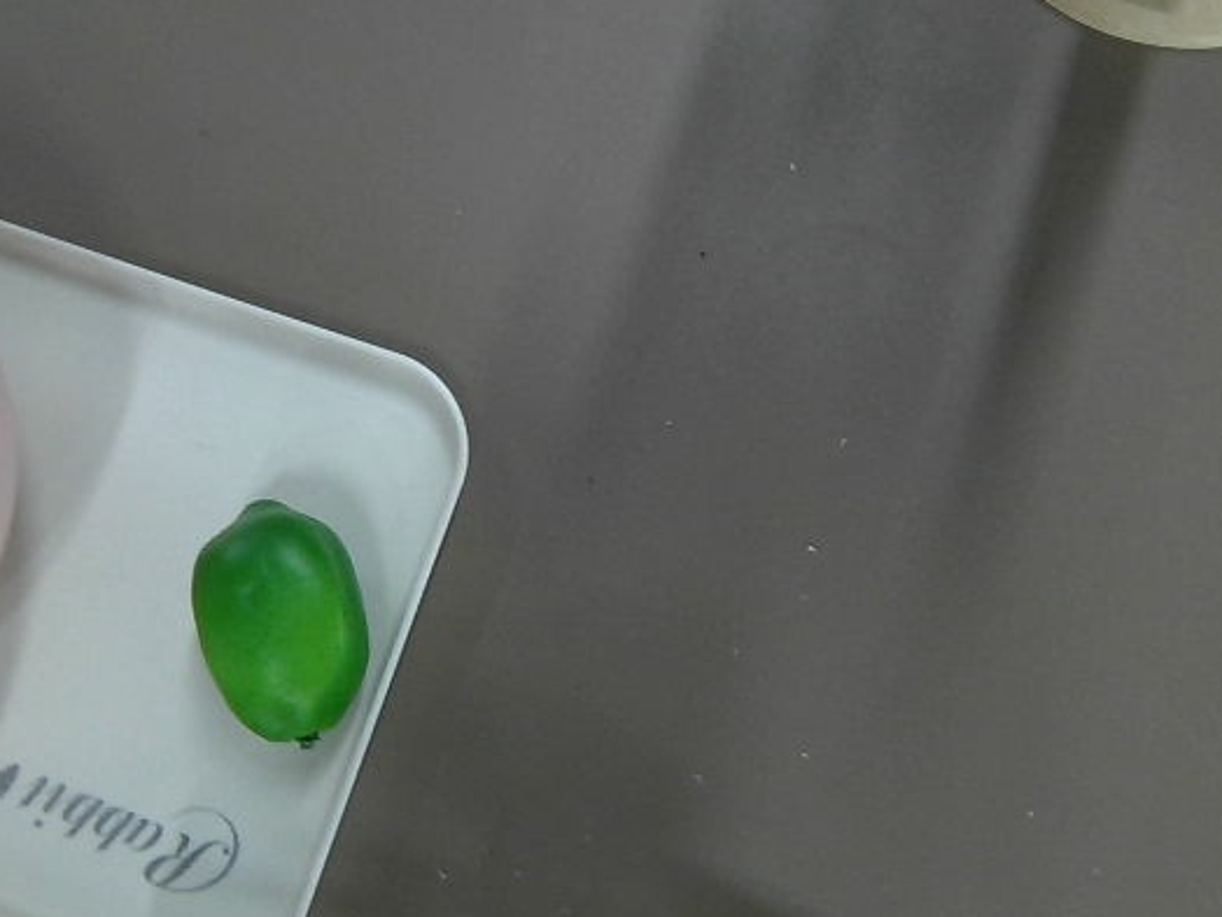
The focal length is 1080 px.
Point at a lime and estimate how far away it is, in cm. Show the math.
Pixel: (278, 617)
Endpoints: (254, 503), (309, 744)
Apparent span = sqrt((309 - 254)^2 + (744 - 503)^2) = 247 px
Physical span: about 7.5 cm
Distance from the camera = focal length * physical span / apparent span = 1080 * 7.5 / 247 = 32.8 cm
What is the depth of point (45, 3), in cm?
40.4
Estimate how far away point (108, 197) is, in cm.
38.8
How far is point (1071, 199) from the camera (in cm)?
36.3
